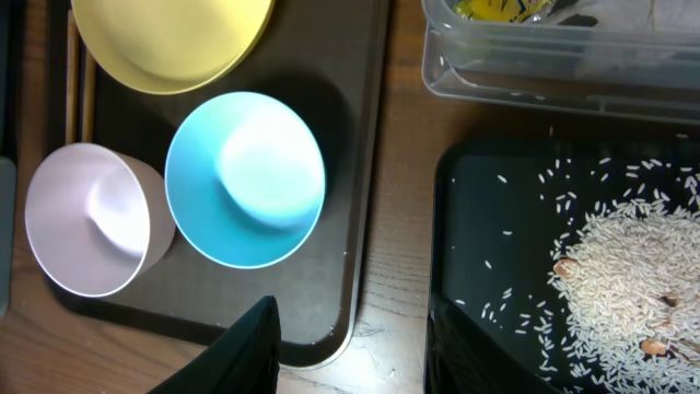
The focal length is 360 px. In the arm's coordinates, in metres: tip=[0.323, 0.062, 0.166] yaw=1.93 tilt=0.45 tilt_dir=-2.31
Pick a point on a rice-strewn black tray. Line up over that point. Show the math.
Rice-strewn black tray: pixel (487, 207)
Where the gripper would land: (397, 234)
Gap right in the image ≈ 0.063 m
Gap up in the image ≈ 0.021 m
Image right, in the arm's axes = (cos(yaw), sin(yaw)) = (cos(1.93), sin(1.93)) = (-0.352, 0.936)
Image up, in the arm's axes = (-sin(yaw), cos(yaw)) = (-0.936, -0.352)
Move = gap right × image right + gap up × image up = 0.063 × (-0.352, 0.936) + 0.021 × (-0.936, -0.352) = (-0.042, 0.052) m
Target = tip + move = (0.323, 0.062) + (-0.042, 0.052) = (0.281, 0.114) m
Distance to move = √((-0.042)² + 0.052²) = 0.067 m
Lined up before the move (within 0.02 m)? 0.067 ≥ 0.02, so no
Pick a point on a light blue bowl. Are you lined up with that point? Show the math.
Light blue bowl: pixel (244, 163)
Where the gripper would land: (397, 234)
Gap right in the image ≈ -0.123 m
Gap up in the image ≈ 0.053 m
Image right, in the arm's axes = (cos(yaw), sin(yaw)) = (cos(1.93), sin(1.93)) = (-0.352, 0.936)
Image up, in the arm's axes = (-sin(yaw), cos(yaw)) = (-0.936, -0.352)
Move = gap right × image right + gap up × image up = -0.123 × (-0.352, 0.936) + 0.053 × (-0.936, -0.352) = (-0.006, -0.134) m
Target = tip + move = (0.323, 0.062) + (-0.006, -0.134) = (0.317, -0.072) m
Distance to move = √((-0.006)² + (-0.134)²) = 0.134 m
Lined up (within 0.02 m)? 0.134 ≥ 0.02, so no
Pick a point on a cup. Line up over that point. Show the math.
Cup: pixel (98, 219)
Where the gripper would land: (397, 234)
Gap right in the image ≈ -0.272 m
Gap up in the image ≈ 0.003 m
Image right, in the arm's axes = (cos(yaw), sin(yaw)) = (cos(1.93), sin(1.93)) = (-0.352, 0.936)
Image up, in the arm's axes = (-sin(yaw), cos(yaw)) = (-0.936, -0.352)
Move = gap right × image right + gap up × image up = -0.272 × (-0.352, 0.936) + 0.003 × (-0.936, -0.352) = (0.093, -0.256) m
Target = tip + move = (0.323, 0.062) + (0.093, -0.256) = (0.416, -0.194) m
Distance to move = √(0.093² + (-0.256)²) = 0.272 m
Lined up before the move (within 0.02 m)? 0.272 ≥ 0.02, so no
